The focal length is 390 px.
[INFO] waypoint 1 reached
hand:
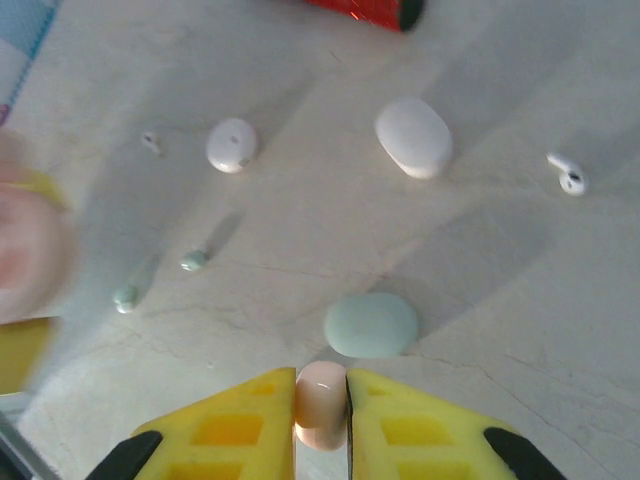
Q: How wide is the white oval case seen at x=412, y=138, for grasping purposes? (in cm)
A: About 4.1 centimetres
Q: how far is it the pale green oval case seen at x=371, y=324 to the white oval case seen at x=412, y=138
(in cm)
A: About 12.7 centimetres
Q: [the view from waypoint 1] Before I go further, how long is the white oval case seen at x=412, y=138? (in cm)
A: About 6.2 centimetres
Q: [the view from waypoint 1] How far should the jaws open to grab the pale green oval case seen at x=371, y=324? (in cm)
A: About 4.1 centimetres
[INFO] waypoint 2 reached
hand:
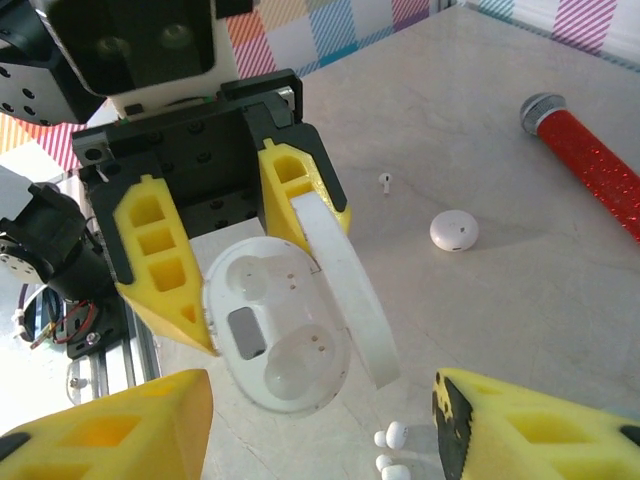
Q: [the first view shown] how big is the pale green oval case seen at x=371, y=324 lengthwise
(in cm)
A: About 6.1 centimetres
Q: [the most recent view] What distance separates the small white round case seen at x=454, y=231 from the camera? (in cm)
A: About 40.6 centimetres
